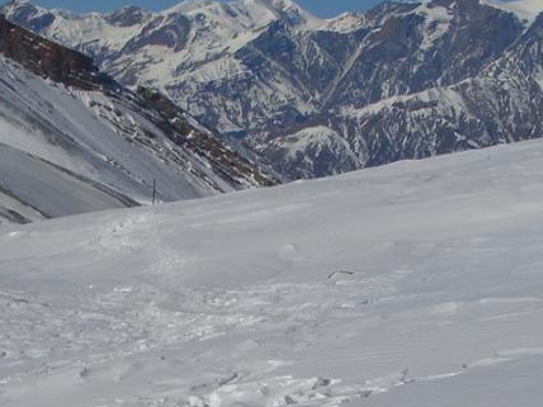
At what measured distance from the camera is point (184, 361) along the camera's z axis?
12350 millimetres

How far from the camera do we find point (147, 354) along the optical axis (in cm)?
1341

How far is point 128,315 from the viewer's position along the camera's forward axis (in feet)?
63.4

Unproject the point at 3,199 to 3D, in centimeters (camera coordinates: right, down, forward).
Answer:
(-1444, -22, 6202)

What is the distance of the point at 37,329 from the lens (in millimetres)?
18304

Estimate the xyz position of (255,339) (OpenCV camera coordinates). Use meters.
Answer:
(-0.19, 1.58, 13.57)

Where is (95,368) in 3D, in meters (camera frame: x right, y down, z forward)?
(-1.89, 1.77, 12.37)

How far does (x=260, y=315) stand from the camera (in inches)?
722

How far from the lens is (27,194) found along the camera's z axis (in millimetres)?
70579

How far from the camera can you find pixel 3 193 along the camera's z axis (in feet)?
212

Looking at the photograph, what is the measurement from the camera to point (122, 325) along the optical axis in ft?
60.9

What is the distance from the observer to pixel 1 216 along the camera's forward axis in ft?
162
